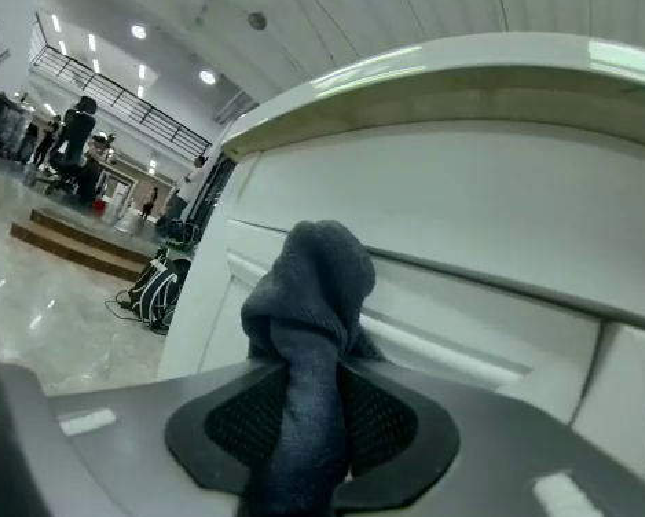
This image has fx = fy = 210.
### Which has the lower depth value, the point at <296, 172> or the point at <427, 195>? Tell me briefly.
Looks like the point at <427, 195>.

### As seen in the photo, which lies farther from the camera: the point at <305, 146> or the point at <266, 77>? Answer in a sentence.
The point at <266, 77> is deeper.

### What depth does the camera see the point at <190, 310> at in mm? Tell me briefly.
Close to 197 mm.

